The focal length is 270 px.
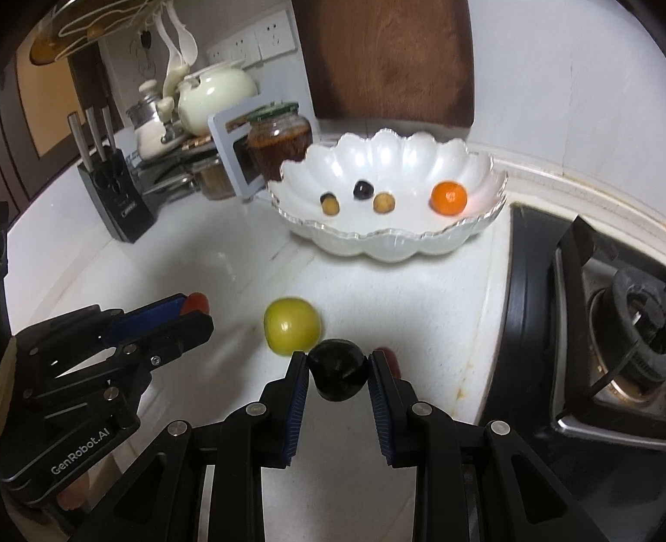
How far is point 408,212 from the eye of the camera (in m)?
0.318

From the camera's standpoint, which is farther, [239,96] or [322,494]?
[239,96]

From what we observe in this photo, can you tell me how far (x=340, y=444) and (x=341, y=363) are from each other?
9.3cm

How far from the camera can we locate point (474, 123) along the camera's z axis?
0.319 m

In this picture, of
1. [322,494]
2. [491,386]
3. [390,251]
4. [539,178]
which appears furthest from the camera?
[539,178]

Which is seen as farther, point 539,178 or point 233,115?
point 233,115

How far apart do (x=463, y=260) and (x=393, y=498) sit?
0.228 m

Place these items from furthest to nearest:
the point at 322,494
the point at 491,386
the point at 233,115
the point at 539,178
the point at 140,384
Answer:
the point at 233,115 > the point at 539,178 > the point at 491,386 > the point at 322,494 > the point at 140,384

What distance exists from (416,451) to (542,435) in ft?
0.486

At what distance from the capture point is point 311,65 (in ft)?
1.139

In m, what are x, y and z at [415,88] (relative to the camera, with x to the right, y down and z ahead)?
(0.115, -0.261, 0.302)

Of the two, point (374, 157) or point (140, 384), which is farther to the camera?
point (374, 157)

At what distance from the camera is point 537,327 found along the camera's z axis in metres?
0.180

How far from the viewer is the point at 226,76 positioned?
13.81 inches

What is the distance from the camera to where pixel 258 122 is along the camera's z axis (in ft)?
1.108

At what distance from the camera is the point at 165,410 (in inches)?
7.52

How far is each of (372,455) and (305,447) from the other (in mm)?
47

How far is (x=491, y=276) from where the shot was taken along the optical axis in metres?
0.234

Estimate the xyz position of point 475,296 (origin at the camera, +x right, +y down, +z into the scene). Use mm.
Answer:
(132, 22, 221)

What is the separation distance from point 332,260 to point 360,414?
16.7 cm

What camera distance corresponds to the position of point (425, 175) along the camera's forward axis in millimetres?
371

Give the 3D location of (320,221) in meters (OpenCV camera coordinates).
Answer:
(-0.015, -0.061, 0.328)

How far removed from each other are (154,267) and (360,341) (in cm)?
35.9
